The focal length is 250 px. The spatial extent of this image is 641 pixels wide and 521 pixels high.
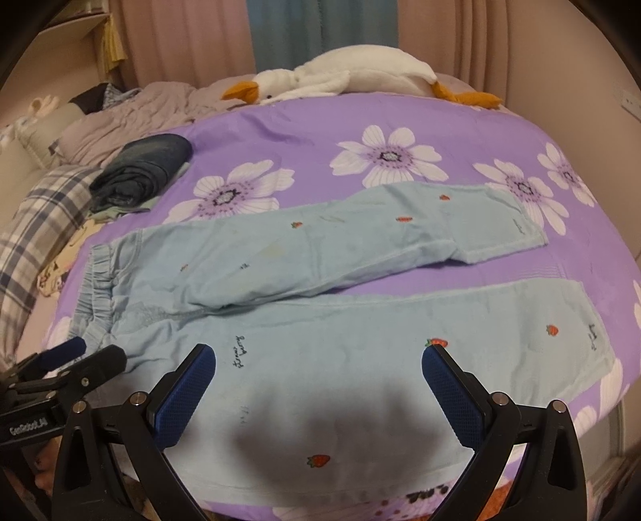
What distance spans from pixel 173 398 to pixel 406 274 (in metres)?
0.247

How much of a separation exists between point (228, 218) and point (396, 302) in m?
0.264

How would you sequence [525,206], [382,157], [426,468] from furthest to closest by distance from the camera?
[382,157] → [525,206] → [426,468]

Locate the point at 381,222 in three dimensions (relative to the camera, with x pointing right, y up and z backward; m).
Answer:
(0.070, 0.060, -0.272)

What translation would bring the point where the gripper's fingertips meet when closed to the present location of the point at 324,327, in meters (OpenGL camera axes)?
(0.004, -0.013, -0.101)

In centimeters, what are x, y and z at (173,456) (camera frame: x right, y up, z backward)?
(-13.5, -16.7, -15.1)

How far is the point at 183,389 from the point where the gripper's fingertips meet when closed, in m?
0.075

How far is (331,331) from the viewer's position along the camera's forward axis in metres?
0.227

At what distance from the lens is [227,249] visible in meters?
0.267

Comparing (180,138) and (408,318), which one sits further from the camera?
(180,138)

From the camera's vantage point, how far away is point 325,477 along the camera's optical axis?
0.475 ft

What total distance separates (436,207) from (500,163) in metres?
0.311

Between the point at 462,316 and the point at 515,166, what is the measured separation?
489 millimetres

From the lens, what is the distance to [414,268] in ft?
0.872

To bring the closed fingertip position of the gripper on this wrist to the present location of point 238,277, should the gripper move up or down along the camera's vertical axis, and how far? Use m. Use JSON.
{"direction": "up", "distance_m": 0.033}

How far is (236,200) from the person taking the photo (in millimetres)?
389

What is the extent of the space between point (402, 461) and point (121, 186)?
2.042 ft

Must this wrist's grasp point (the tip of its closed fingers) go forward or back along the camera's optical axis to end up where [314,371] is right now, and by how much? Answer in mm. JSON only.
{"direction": "forward", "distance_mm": 75}

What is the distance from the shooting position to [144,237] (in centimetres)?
27.8

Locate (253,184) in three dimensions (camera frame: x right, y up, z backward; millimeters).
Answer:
(-119, 161, -413)

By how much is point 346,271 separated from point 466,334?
13.8 cm

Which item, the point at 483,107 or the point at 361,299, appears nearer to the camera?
the point at 361,299

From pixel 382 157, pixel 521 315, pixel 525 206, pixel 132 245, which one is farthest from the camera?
pixel 382 157

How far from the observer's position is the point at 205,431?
0.170 metres

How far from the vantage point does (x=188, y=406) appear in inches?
3.08

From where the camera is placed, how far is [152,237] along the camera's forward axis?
0.935ft

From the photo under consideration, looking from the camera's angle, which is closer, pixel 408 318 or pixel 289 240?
pixel 408 318
